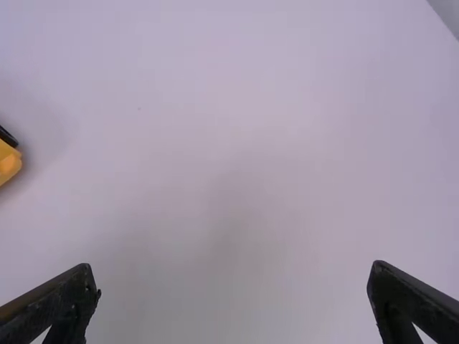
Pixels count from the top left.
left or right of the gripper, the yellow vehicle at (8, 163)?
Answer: From what I can see, left.
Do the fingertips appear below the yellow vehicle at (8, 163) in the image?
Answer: Yes.
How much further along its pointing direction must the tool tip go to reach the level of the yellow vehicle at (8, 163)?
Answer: About 0.056 m.
